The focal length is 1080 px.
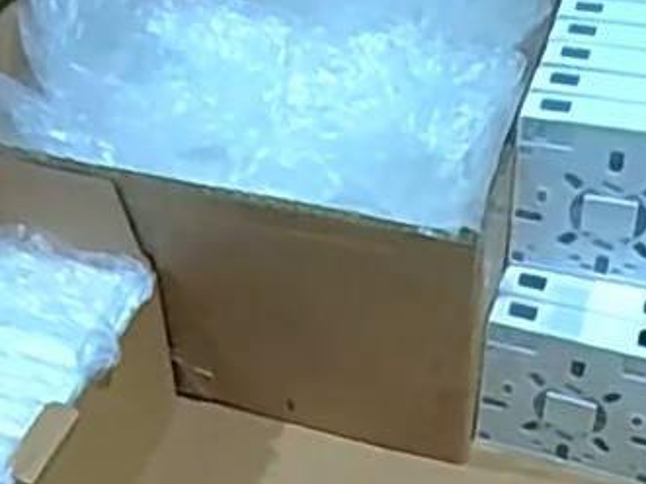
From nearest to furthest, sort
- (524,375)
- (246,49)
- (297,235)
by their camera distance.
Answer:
1. (297,235)
2. (524,375)
3. (246,49)

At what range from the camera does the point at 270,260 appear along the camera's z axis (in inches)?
19.51

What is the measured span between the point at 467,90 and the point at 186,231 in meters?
0.149

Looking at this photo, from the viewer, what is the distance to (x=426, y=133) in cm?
50.8

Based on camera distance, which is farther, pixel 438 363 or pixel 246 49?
pixel 246 49

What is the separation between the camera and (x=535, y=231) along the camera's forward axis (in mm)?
517

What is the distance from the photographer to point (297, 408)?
22.26 inches

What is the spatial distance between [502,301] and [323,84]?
0.452 feet

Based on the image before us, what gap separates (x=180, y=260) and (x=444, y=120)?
0.466ft

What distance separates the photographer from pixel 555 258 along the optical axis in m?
0.522

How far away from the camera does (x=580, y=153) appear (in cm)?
48.3

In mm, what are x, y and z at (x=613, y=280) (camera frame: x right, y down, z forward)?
(137, 18, 521)

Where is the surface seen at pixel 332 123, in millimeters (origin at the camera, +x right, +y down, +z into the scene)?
(5, -58, 534)

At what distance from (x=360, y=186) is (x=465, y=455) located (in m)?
0.152

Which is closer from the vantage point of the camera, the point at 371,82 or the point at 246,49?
the point at 371,82

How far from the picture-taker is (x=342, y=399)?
550 millimetres

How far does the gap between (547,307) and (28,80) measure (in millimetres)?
317

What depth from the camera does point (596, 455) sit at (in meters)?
0.538

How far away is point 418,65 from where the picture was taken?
0.543m

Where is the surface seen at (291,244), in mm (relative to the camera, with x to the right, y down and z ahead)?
(-14, 1, 479)

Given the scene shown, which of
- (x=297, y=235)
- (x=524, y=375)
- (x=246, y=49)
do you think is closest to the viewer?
(x=297, y=235)

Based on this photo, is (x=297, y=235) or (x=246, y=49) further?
(x=246, y=49)

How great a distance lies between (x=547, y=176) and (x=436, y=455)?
0.511 feet
